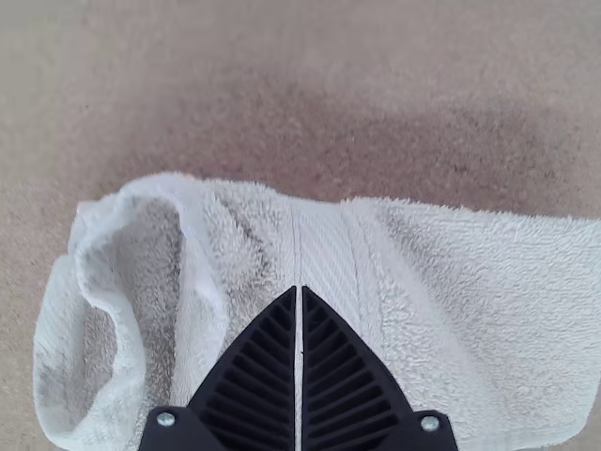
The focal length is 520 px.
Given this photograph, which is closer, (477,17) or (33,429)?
(33,429)

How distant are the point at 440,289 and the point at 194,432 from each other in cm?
13.6

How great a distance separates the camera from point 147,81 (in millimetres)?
194

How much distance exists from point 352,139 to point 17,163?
0.142 meters

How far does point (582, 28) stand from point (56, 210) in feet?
0.929

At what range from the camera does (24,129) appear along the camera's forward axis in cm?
18.5

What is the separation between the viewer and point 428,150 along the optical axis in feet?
0.689

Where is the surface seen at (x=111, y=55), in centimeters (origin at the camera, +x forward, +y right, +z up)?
(19.2, -8.3, 7.7)

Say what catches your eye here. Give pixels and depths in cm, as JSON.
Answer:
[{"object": "towel", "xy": [488, 320], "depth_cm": 20.6}]

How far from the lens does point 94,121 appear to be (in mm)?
190

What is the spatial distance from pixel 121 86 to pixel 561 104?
20.6 cm

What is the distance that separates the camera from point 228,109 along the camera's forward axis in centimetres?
19.8

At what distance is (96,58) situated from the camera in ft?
0.625

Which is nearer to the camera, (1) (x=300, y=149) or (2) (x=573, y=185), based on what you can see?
(1) (x=300, y=149)

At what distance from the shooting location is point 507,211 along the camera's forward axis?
215mm

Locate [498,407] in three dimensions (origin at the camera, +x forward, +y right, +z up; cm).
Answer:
(20.1, 8.4, -7.4)

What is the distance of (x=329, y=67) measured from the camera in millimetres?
205
